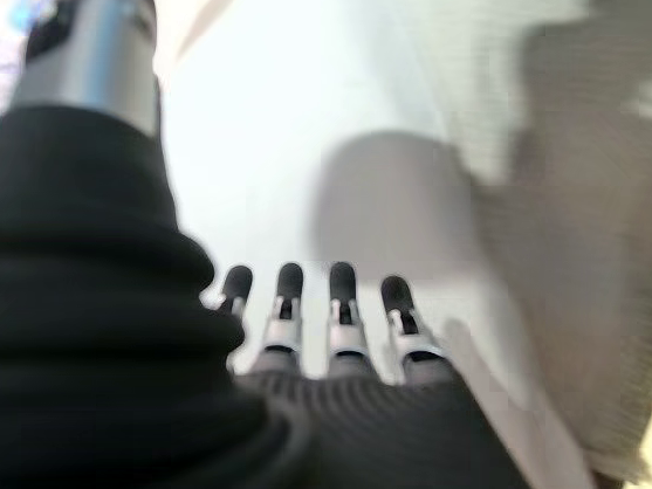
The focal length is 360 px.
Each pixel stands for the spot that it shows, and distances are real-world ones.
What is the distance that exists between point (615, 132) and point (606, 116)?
17 mm

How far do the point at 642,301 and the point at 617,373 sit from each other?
0.065m

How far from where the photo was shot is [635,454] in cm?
35.7

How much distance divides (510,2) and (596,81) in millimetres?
111

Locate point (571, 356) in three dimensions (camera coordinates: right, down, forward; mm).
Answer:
(198, 90, 333)

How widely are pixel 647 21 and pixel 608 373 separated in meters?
0.315

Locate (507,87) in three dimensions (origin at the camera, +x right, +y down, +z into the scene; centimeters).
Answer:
(17.3, -15.3, 37.0)

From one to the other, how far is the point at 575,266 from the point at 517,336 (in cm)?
9.0

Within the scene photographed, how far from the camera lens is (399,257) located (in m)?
0.315

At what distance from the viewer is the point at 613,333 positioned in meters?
0.339

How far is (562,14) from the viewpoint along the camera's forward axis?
36.9 cm

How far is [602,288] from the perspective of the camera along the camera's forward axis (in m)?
0.341

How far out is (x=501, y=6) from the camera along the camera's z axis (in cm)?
37.7

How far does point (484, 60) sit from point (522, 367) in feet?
0.931

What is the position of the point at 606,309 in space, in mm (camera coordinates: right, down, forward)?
(231, 52, 340)

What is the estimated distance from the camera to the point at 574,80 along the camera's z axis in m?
0.364

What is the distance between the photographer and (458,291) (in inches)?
11.95

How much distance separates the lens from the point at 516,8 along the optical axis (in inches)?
14.77
